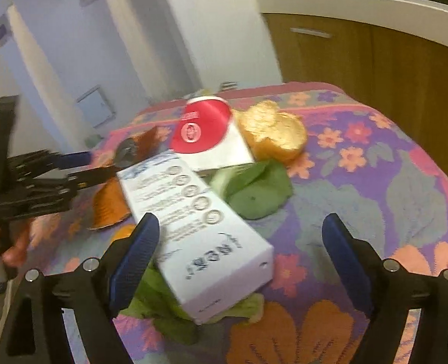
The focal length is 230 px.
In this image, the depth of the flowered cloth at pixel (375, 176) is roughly 161 mm.
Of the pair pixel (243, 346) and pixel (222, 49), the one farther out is pixel (222, 49).
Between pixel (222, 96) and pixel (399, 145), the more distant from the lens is pixel (222, 96).
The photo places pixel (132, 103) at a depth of 1928 mm.
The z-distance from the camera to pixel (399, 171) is 152 mm.
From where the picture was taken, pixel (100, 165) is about 359 mm away.
